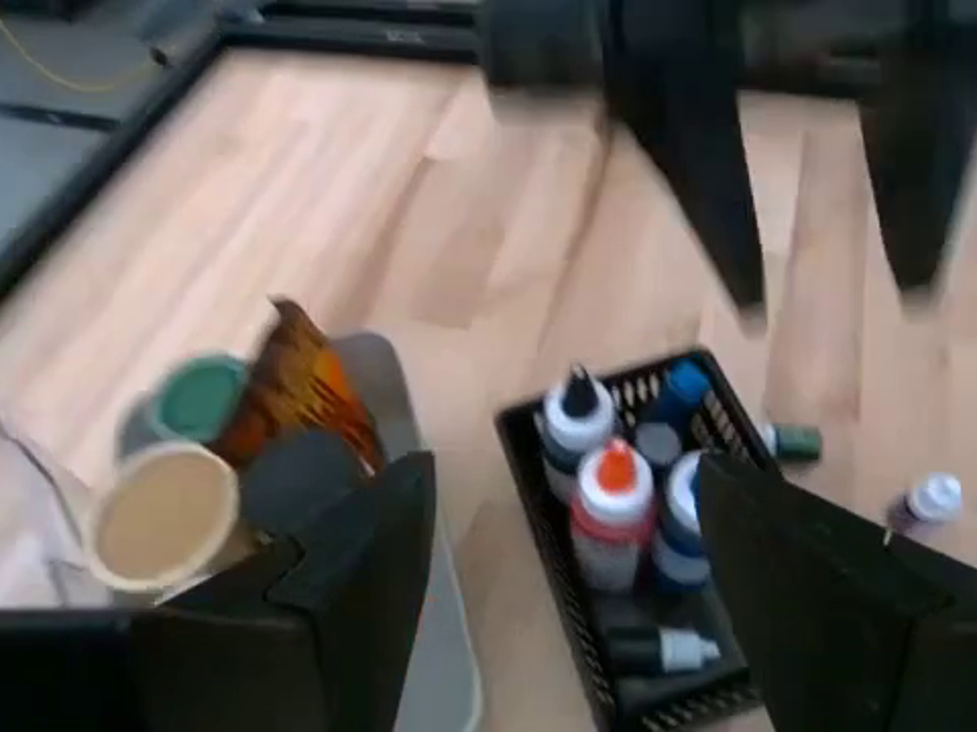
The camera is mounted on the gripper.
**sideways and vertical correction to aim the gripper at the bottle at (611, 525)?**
right 1.1 in; down 3.4 in

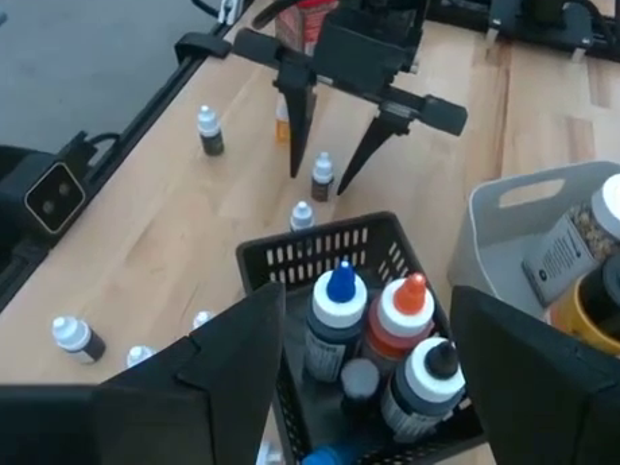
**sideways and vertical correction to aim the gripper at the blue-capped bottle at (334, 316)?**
left 0.4 in; down 2.5 in

